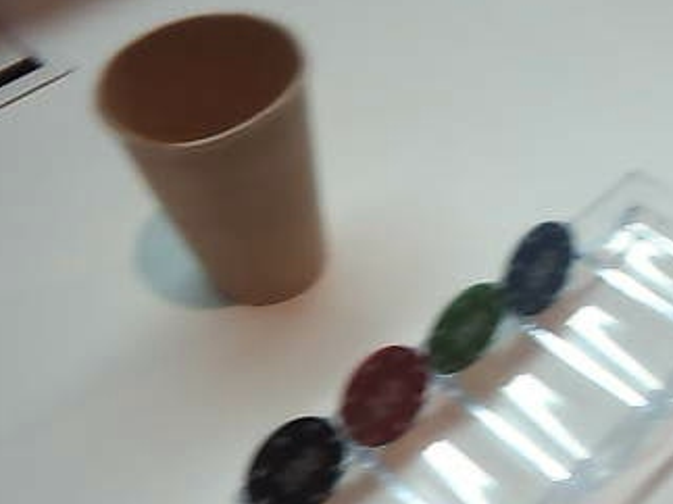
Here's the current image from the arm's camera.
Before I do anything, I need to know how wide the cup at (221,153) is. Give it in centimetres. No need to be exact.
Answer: Something like 6 centimetres.
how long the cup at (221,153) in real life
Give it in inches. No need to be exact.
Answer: Maybe 4 inches.
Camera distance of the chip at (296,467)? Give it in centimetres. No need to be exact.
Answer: I'd estimate 30 centimetres.
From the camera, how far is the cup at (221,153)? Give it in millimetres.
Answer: Estimated at 309 millimetres.
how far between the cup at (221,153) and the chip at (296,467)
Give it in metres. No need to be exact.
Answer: My estimate is 0.11 metres.
